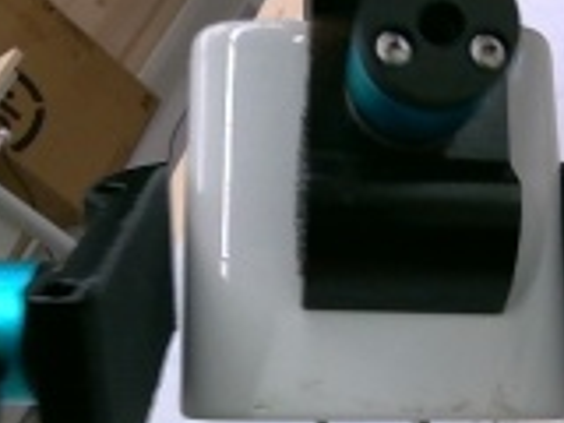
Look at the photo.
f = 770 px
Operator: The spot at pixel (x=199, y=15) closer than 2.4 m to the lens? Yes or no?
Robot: no
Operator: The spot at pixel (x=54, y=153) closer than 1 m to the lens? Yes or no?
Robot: no
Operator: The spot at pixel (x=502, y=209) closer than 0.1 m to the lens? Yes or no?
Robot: yes
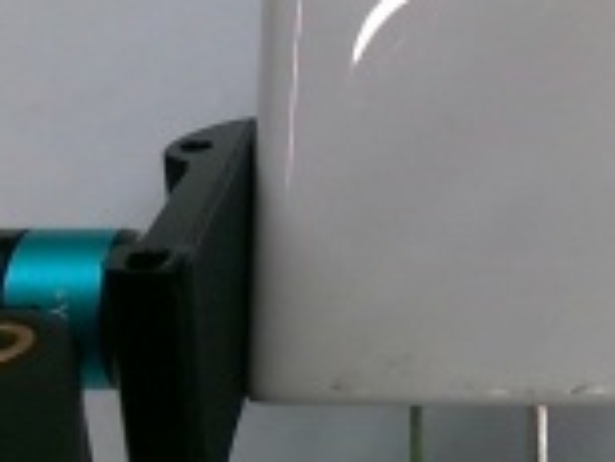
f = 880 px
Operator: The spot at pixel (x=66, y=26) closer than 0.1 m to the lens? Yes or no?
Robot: no
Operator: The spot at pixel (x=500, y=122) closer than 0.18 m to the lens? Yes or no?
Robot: yes
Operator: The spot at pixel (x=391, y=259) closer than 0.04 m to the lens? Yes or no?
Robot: no
